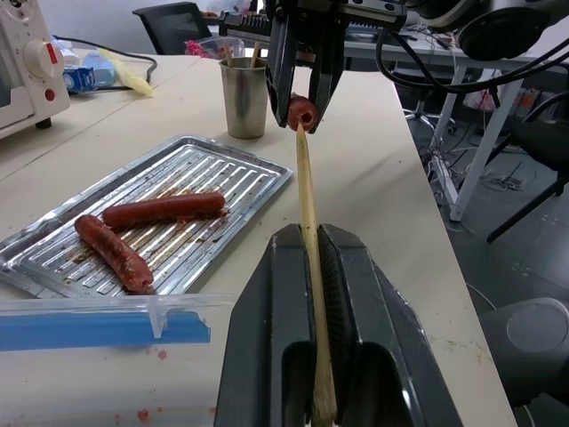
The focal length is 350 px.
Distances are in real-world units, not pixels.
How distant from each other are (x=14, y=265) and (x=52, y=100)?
0.276 meters

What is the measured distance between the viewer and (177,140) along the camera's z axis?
393 mm

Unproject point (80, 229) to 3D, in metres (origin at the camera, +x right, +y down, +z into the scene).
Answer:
(-0.147, 0.010, 0.253)

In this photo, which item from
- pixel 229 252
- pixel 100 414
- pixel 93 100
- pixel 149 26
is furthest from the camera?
pixel 149 26

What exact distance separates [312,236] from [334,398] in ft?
0.126

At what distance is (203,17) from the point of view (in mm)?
1379

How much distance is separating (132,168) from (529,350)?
431mm

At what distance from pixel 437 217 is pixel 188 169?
0.238m

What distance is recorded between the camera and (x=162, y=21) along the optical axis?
1.099m

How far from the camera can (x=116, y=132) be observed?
0.422 meters

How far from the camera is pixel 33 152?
37.1 cm

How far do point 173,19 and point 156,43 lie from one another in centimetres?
18.1

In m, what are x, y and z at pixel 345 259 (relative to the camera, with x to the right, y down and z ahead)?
(0.013, 0.009, 0.074)

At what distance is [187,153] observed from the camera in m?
0.376

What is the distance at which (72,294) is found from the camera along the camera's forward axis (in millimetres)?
209

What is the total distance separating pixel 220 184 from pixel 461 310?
0.220m

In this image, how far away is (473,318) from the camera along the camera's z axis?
0.215 metres

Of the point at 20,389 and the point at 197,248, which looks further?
the point at 197,248

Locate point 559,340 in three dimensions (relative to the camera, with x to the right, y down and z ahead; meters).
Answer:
(0.268, 0.121, 0.333)

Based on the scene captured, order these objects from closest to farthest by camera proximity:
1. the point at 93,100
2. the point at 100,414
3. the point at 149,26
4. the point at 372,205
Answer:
the point at 100,414 → the point at 372,205 → the point at 93,100 → the point at 149,26

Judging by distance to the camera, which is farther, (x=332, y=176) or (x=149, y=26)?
(x=149, y=26)

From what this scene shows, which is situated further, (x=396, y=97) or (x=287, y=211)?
(x=396, y=97)

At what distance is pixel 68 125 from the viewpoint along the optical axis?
0.438m
